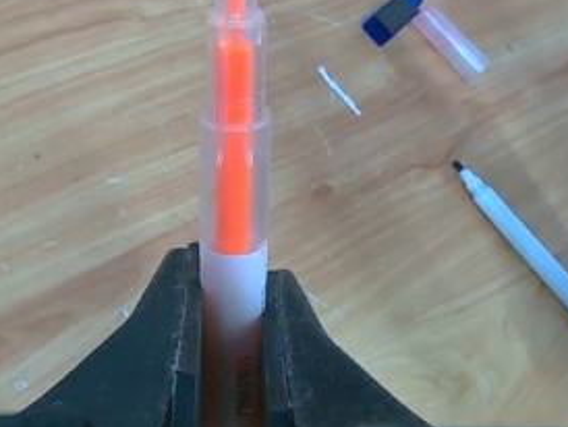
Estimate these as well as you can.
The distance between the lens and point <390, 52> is 14 inches.
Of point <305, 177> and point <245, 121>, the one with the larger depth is point <305, 177>.
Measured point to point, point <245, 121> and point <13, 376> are 6 inches apart.
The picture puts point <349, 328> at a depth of 12 inches.
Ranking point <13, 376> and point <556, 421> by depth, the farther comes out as point <556, 421>.
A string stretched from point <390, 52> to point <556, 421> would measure 7 inches.
